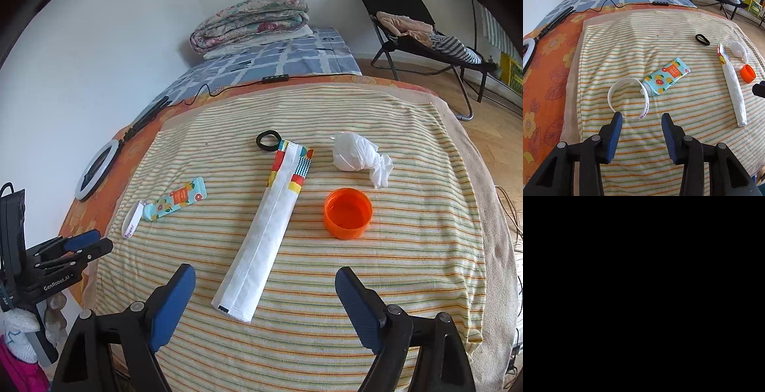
Q: What's the camera's distance to the fruit-printed tube at pixel (667, 78)? [meters] Roughly is fine. Reply in plain English.
A: The distance from the camera to the fruit-printed tube at pixel (667, 78) is 0.19m.
Q: Range to the crumpled white tissue at pixel (738, 51)? [meters] Roughly is fine. Reply in plain English.
A: In camera coordinates, the crumpled white tissue at pixel (738, 51) has a depth of 0.21m.
Q: Tell me if the long white wrapper at pixel (733, 85) is beyond 0.098m from the camera. True or false?
A: true
Q: Kindly provide the distance between the long white wrapper at pixel (733, 85) and the crumpled white tissue at pixel (738, 51). [meters] Roughly is fine. Reply in plain English.
A: Straight-line distance, the long white wrapper at pixel (733, 85) to the crumpled white tissue at pixel (738, 51): 0.12m.
Q: Who's farther from the camera here, the white wristband at pixel (629, 97) or the striped towel at pixel (659, 56)? Reply in plain English.
A: Measured from the camera, the farther of the white wristband at pixel (629, 97) and the striped towel at pixel (659, 56) is the striped towel.
Q: depth of pixel (549, 69)
[meters] Roughly is fine. Reply in plain English.
A: The image puts pixel (549, 69) at a depth of 0.22m.
Q: Say how far the striped towel at pixel (659, 56) is from pixel (582, 97). [meters] Roughly is fine. Reply in plain English.
A: The 3D distance between the striped towel at pixel (659, 56) and pixel (582, 97) comes to 0.16m.
Q: Depth of pixel (554, 99) from the viewer? [meters] Roughly is fine. Reply in plain English.
A: The distance from the camera to pixel (554, 99) is 0.19m.
